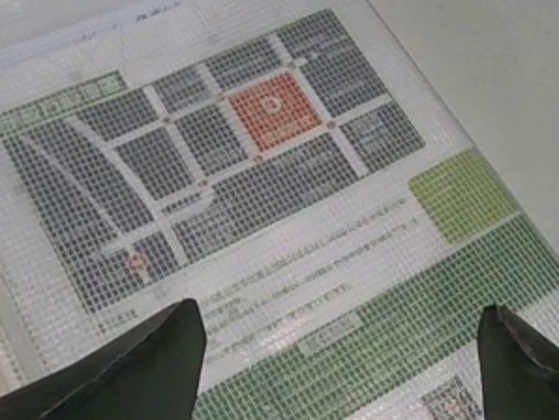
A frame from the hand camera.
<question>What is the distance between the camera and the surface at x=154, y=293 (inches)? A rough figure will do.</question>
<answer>12 in</answer>
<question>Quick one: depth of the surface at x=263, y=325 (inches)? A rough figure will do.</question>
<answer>12 in</answer>
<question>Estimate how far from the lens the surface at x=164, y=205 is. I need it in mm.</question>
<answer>332 mm</answer>
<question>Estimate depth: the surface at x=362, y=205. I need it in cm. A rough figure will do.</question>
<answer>33 cm</answer>
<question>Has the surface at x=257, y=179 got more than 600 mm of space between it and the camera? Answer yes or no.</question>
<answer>no</answer>
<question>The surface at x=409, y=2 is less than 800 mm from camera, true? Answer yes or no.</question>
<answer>yes</answer>
